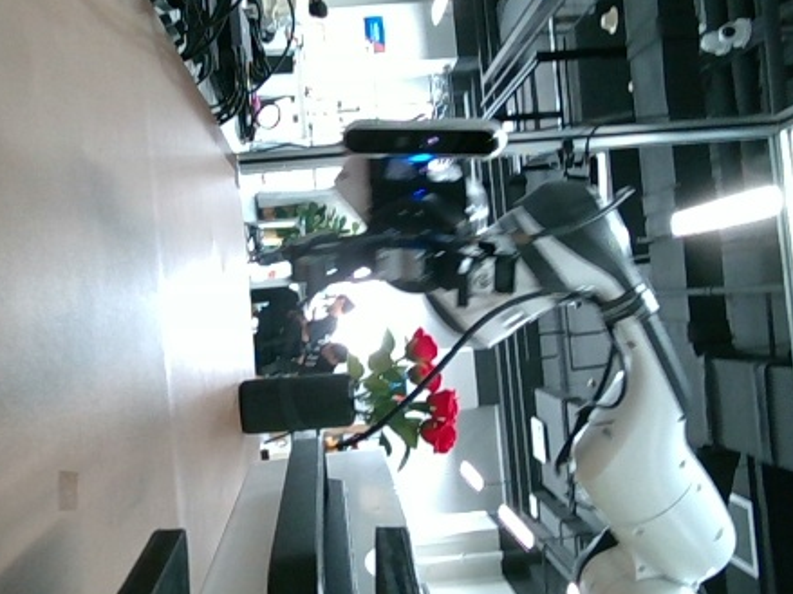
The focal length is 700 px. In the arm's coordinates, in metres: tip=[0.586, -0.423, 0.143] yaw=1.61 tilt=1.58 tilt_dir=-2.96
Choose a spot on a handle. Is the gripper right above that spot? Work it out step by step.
Handle: at (298, 546)
Where the gripper would land: (283, 565)
Offset right in the picture: about -0.002 m
Offset up in the picture: about 0.009 m
Picture right, in the arm's axes = (cos(yaw), sin(yaw)) = (cos(1.61), sin(1.61)) = (-0.039, 0.999)
Picture up, in the arm's axes = (-sin(yaw), cos(yaw)) = (-0.999, -0.039)
Move = offset right * picture right + offset up * picture up = -0.002 * (-0.039, 0.999) + 0.009 * (-0.999, -0.039) = (-0.009, -0.002) m
Target = tip + move = (0.586, -0.423) + (-0.009, -0.002) = (0.577, -0.425) m
Length of the move = sqrt((-0.009)^2 + (-0.002)^2) = 0.009 m
Lined up (within 0.02 m)? 0.009 < 0.02, so yes
